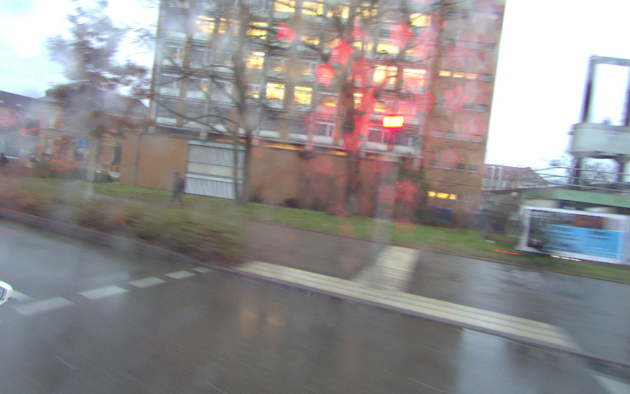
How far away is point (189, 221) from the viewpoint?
7574 mm

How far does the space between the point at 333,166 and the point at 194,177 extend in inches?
494

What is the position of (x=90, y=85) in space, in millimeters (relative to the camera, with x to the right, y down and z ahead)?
(-5804, -2978, 8303)

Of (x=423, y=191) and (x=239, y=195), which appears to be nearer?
(x=239, y=195)

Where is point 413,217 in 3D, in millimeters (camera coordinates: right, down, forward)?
(6767, 754, 22600)

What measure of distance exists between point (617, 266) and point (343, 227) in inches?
397

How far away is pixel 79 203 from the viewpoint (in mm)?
8835

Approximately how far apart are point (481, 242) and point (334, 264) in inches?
385

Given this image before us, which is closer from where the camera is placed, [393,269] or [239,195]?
[393,269]

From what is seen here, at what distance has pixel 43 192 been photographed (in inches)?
391

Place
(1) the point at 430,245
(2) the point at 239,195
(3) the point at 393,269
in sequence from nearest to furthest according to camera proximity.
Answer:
(3) the point at 393,269 < (1) the point at 430,245 < (2) the point at 239,195

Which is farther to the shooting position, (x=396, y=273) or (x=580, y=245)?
(x=580, y=245)

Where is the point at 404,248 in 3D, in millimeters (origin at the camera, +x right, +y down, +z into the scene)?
(3069, 1413, 11245)

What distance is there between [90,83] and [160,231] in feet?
14.3

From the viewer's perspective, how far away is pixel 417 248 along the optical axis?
1127 cm

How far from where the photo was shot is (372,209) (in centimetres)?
2564

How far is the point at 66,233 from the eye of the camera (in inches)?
325

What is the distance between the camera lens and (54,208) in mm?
9060

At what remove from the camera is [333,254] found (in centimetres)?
880

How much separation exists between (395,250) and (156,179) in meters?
25.9

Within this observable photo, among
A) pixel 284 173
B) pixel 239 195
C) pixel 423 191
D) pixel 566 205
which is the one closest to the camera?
pixel 566 205

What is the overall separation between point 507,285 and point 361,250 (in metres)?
3.89

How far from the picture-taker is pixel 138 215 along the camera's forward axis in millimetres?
7988
